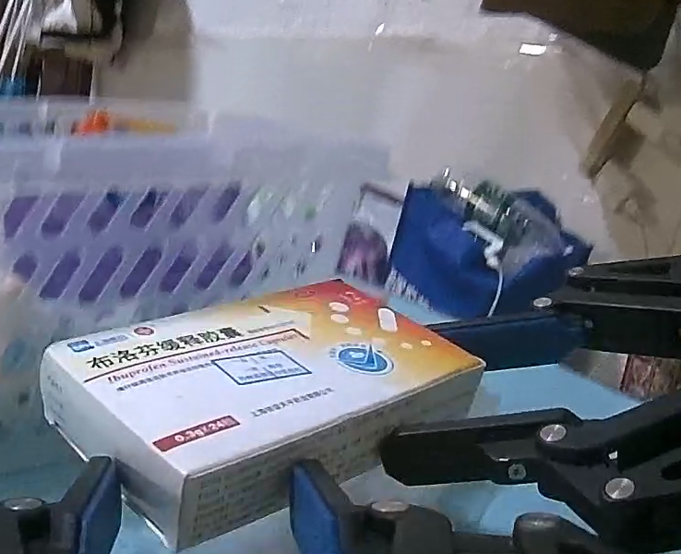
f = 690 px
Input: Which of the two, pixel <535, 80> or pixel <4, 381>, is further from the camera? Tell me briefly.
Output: Of pixel <535, 80> and pixel <4, 381>, the one farther from the camera is pixel <535, 80>.
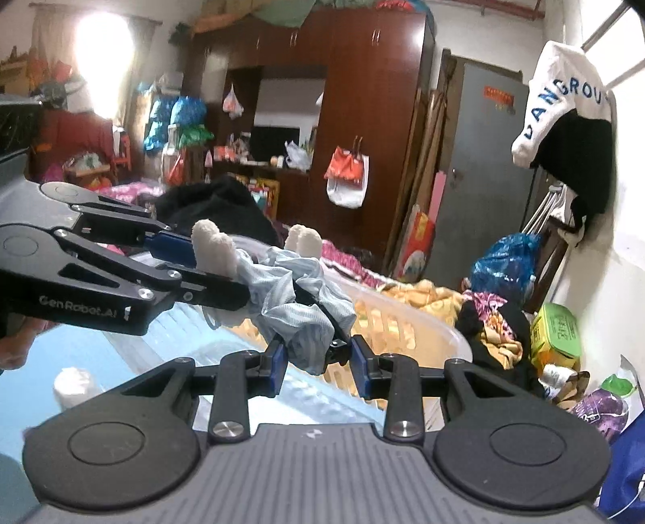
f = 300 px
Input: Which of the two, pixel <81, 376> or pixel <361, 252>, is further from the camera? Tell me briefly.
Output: Of pixel <81, 376> and pixel <361, 252>, the one farther from the camera is pixel <361, 252>.
